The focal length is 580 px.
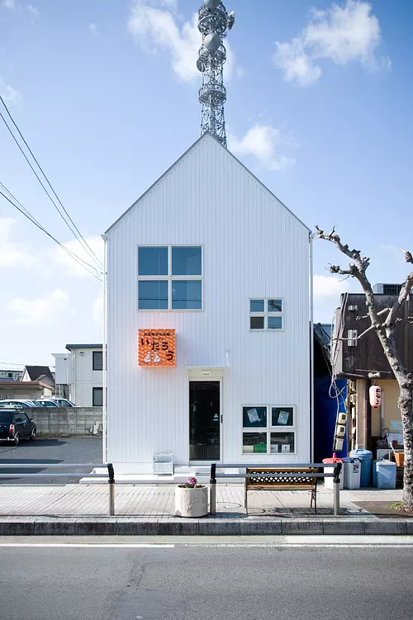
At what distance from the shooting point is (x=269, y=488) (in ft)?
35.5

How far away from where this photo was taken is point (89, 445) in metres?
22.7

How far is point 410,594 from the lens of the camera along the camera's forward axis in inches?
265

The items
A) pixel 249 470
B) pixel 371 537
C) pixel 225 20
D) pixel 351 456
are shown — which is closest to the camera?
pixel 371 537

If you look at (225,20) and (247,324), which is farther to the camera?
(225,20)

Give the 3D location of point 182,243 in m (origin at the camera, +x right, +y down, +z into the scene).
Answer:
(-0.61, -1.67, 14.68)

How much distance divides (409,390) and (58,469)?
33.8ft

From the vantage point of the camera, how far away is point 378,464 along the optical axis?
13.1 m

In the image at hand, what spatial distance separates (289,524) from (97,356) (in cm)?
2996

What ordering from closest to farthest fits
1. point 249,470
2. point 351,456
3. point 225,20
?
1. point 249,470
2. point 351,456
3. point 225,20

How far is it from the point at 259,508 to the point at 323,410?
20.2 ft

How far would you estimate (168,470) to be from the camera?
13.8 m

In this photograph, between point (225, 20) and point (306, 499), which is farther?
point (225, 20)

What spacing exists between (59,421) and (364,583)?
20.6 m

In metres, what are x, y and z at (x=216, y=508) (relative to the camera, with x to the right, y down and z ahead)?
(0.19, 3.69, 10.79)

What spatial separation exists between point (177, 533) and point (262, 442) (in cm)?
508

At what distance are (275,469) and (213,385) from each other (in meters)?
3.39

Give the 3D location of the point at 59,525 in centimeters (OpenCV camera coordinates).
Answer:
(-241, 354, 957)

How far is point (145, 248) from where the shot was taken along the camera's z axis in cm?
1475

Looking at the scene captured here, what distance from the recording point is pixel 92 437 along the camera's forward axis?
25.6 m

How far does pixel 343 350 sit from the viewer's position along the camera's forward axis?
46.8 ft

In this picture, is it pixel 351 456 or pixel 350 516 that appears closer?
pixel 350 516

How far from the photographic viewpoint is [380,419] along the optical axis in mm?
14352
